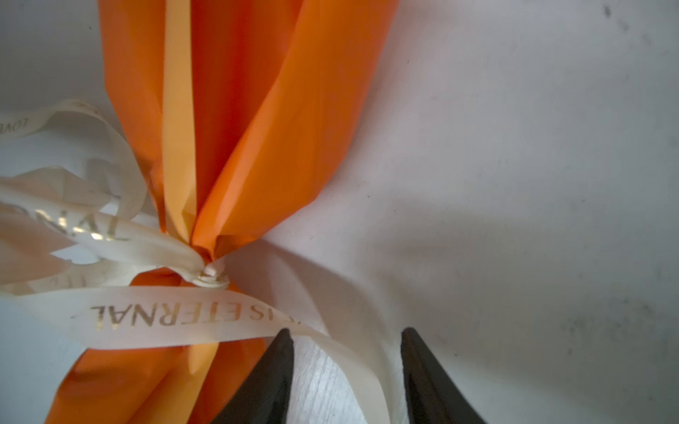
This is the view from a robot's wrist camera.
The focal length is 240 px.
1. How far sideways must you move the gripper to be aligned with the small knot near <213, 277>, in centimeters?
left by 6.8cm
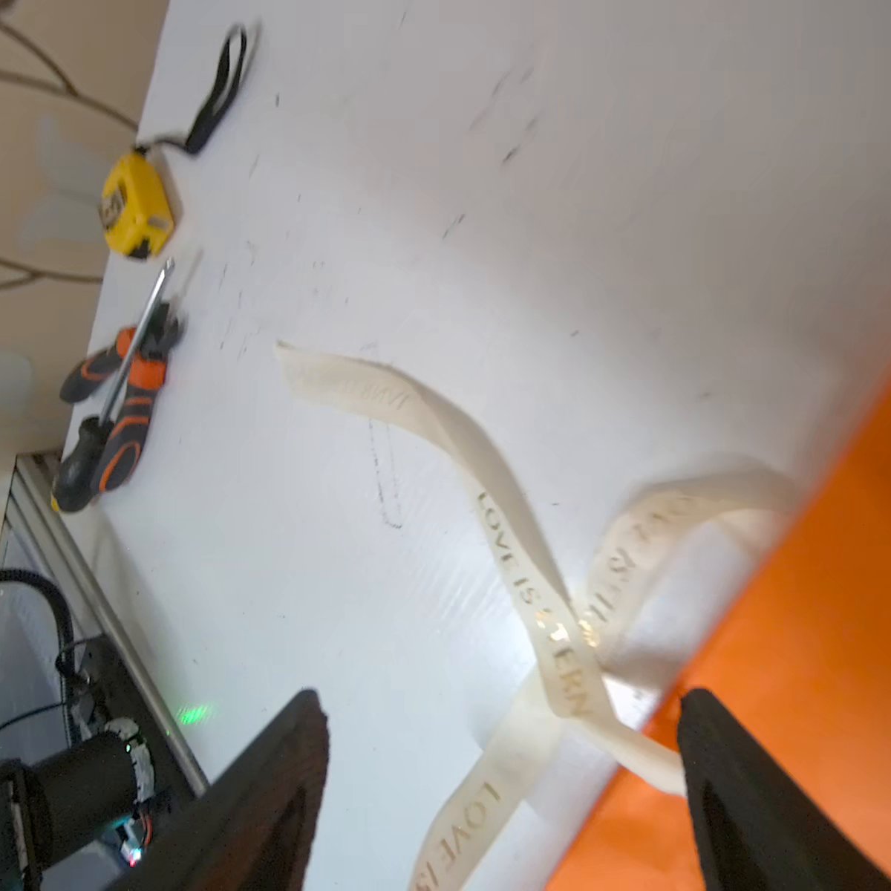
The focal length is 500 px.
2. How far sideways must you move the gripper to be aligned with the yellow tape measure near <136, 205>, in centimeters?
left by 24.2cm
